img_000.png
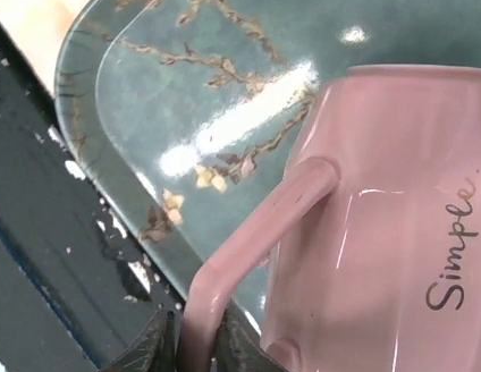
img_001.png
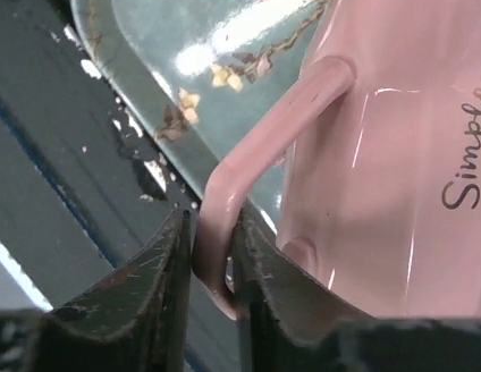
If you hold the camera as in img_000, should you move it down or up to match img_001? Down
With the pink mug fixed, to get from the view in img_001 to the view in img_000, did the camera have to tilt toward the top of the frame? Yes
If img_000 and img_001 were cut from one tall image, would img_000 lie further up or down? Up
